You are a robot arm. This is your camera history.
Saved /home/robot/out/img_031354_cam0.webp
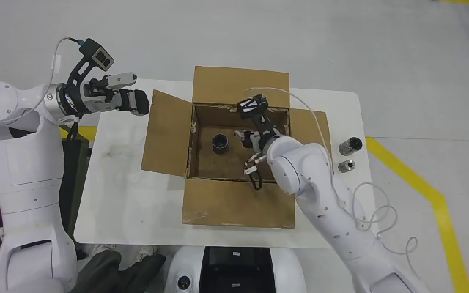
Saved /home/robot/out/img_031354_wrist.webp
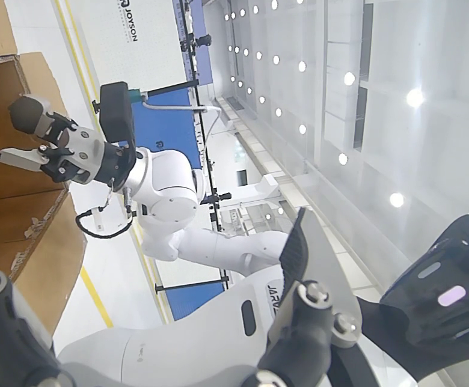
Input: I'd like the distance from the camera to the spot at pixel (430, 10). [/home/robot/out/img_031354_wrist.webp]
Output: 14.2 ft
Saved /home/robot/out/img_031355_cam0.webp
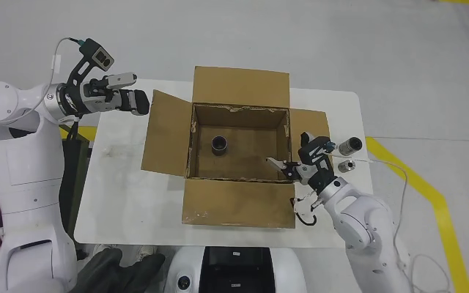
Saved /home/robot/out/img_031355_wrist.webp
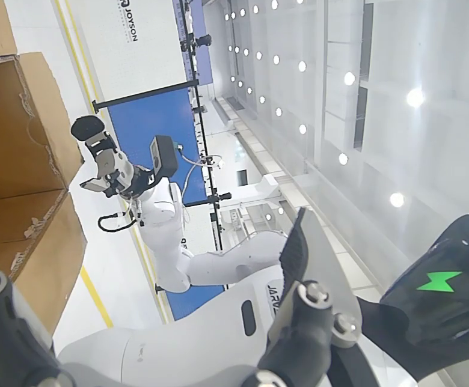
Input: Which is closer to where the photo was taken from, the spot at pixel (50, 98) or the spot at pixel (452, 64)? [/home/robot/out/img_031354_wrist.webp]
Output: the spot at pixel (50, 98)
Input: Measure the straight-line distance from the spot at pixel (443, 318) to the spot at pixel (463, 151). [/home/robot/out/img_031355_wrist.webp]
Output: 16.0 ft
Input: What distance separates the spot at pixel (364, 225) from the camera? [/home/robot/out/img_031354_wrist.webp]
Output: 20.6 ft
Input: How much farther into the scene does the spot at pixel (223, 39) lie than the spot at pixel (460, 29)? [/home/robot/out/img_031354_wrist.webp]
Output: 12.5 ft
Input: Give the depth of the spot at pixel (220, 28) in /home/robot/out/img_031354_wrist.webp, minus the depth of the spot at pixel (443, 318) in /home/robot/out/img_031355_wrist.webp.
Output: 24.0 ft
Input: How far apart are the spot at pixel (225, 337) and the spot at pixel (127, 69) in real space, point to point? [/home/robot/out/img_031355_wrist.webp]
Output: 9.7 ft
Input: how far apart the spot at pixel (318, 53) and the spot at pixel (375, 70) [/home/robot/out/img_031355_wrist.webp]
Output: 4.6 ft
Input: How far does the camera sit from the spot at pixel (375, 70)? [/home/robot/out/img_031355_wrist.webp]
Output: 17.8 ft
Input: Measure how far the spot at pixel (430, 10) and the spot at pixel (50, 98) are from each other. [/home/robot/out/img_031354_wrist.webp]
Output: 17.6 ft
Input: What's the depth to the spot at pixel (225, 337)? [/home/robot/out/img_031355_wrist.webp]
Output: 1.6 ft
